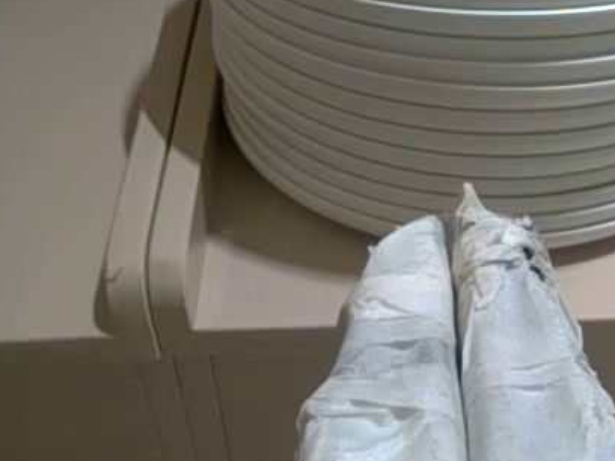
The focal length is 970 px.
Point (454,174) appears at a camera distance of 35.1 cm.
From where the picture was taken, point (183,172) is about 40.1 cm away.
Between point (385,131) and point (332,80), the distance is 2.6 cm.
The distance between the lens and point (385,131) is 34.9 cm.
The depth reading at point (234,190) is 42.4 cm.
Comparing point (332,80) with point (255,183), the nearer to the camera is point (332,80).
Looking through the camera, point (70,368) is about 37.7 cm away.
